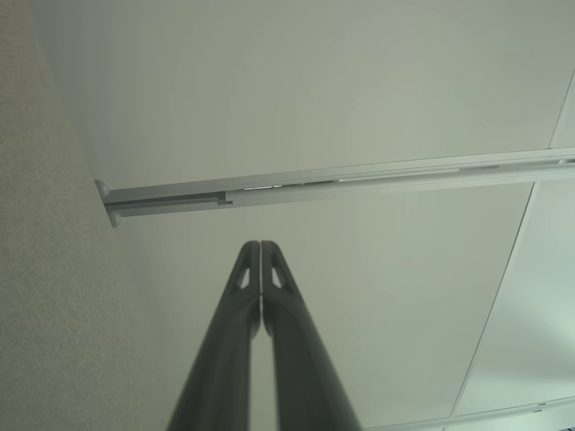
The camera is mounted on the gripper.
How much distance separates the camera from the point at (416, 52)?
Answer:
I'd say 613 millimetres.
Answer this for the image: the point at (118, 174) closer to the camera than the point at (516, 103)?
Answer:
yes
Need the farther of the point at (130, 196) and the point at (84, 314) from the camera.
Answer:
It would be the point at (130, 196).
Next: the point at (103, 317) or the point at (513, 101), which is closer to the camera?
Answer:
the point at (103, 317)
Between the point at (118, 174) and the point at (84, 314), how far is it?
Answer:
Roughly 432 millimetres in a straight line.
